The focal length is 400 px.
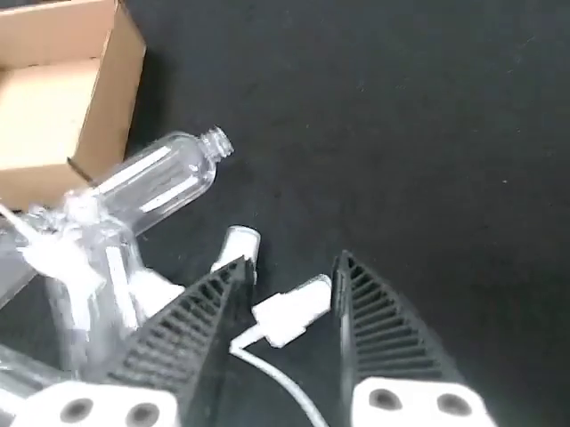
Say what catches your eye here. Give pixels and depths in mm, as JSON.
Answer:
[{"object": "cardboard box", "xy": [125, 52], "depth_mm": 298}]

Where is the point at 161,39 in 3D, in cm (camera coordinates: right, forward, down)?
(-10.7, 33.2, -14.4)

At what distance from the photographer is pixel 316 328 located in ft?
0.702

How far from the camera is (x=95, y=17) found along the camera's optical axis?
0.948ft

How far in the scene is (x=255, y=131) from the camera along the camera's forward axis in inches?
10.84

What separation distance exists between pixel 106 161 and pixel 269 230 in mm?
118

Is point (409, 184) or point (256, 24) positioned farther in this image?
point (256, 24)

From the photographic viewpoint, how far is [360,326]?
0.101 meters

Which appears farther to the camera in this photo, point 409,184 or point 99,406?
point 409,184

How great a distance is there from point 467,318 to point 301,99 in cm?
17.4

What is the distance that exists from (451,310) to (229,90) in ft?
0.687

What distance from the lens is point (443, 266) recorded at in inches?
8.52

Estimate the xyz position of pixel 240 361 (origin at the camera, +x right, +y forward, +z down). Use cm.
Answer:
(-2.8, 21.4, 7.9)

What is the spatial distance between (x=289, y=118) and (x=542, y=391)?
0.209 m

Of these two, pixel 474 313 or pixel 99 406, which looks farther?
pixel 474 313

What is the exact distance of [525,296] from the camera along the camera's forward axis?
20.4 cm

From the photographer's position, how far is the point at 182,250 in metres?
0.245

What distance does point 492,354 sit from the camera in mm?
195
